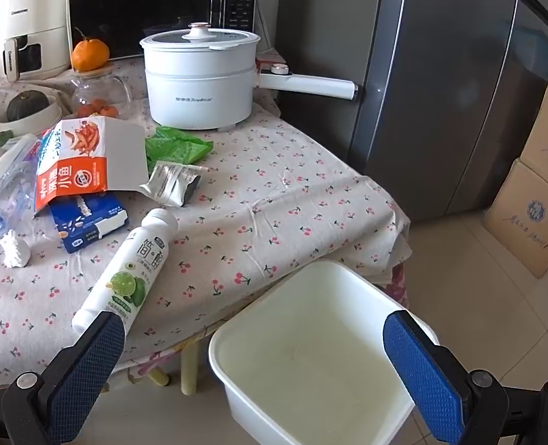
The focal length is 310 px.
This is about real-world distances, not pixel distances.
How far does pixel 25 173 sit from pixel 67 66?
49.7 cm

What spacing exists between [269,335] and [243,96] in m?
0.421

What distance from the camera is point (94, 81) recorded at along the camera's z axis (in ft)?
1.697

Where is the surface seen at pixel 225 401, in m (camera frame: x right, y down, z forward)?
(-0.082, 0.317, 0.484)

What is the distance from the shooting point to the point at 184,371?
461mm

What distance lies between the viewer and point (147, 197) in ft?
1.344

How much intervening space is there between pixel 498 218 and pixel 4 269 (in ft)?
4.251

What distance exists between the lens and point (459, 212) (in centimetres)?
100.0

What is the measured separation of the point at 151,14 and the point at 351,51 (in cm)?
45.7

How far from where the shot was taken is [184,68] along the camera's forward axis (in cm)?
46.3

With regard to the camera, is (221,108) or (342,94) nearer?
(221,108)

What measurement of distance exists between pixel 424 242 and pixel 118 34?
98.6 cm

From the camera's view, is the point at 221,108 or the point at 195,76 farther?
the point at 221,108

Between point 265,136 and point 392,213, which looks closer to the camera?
point 392,213

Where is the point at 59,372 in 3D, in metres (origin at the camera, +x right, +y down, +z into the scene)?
(-0.059, 0.042, 0.064)

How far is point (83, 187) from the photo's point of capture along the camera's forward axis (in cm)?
33.7

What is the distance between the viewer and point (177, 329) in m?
0.302

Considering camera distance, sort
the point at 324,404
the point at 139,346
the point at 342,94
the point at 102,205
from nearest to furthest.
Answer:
the point at 139,346
the point at 102,205
the point at 324,404
the point at 342,94

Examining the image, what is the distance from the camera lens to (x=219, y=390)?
497 mm

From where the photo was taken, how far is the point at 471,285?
75.0cm

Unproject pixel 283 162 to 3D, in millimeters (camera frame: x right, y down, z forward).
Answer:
(16, -98, 505)

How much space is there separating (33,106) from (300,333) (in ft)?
2.208

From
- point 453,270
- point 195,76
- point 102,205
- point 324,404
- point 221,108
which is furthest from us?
point 453,270
